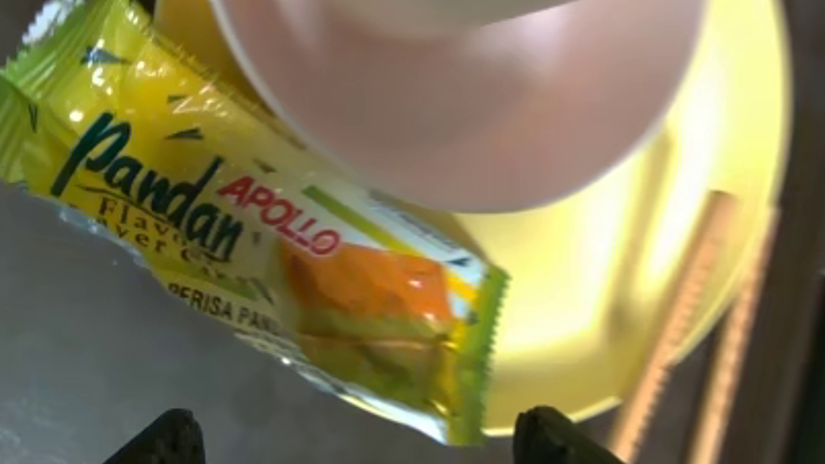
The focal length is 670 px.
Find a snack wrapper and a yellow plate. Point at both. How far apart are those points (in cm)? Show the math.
Snack wrapper: at (109, 126), depth ~ 13.0 cm
Yellow plate: at (587, 249), depth ~ 20.0 cm
Offset in the image plane ~ 12.1 cm
Depth offset = 20.0 - 13.0 = 7.0 cm
Straight-line distance = sqrt(offset in the image plane**2 + depth offset**2) = sqrt(12.1**2 + 7.0**2) = 14.0 cm
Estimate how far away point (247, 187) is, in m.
0.14
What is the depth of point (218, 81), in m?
0.13
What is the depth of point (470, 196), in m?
0.14
